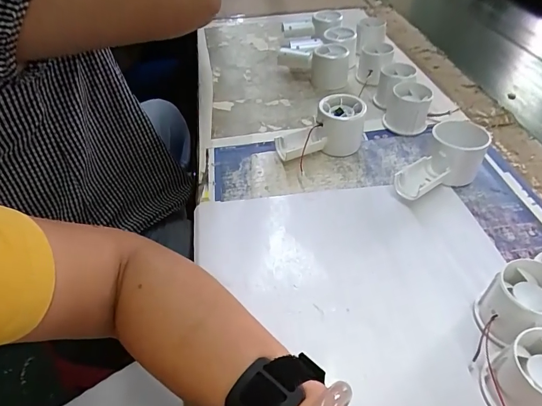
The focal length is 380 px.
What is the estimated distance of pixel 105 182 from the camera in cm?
56.0

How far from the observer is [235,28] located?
2.645 feet

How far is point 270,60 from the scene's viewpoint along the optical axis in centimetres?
68.5

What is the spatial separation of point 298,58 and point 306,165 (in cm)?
24.3

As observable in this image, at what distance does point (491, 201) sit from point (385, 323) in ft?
0.662

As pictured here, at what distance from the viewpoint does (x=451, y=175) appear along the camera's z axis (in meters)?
0.429

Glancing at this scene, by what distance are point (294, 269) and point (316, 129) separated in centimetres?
19.1

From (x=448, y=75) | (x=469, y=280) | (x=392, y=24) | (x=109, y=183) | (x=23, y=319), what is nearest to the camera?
(x=23, y=319)

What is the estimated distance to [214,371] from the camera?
0.755 ft

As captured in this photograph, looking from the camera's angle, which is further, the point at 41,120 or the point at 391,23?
the point at 391,23

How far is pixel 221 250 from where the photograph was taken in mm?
383

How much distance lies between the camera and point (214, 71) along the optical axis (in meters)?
0.648

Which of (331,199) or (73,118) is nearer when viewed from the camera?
(331,199)

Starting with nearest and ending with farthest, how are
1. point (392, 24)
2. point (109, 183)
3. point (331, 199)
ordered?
point (331, 199) < point (109, 183) < point (392, 24)

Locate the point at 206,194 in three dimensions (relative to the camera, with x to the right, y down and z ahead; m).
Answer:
(-0.074, -0.010, 0.438)

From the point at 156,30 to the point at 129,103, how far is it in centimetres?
10.4

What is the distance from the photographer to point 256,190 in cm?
43.9

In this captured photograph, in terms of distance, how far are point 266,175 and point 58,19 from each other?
0.407 m

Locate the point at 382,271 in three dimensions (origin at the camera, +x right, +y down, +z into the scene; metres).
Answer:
(0.105, 0.064, 0.358)

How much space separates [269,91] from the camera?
1.995 ft

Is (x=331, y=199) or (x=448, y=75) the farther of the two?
(x=448, y=75)

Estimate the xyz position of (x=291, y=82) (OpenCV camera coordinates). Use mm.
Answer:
(34, -198, 623)

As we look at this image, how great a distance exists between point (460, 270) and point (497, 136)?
0.259 m
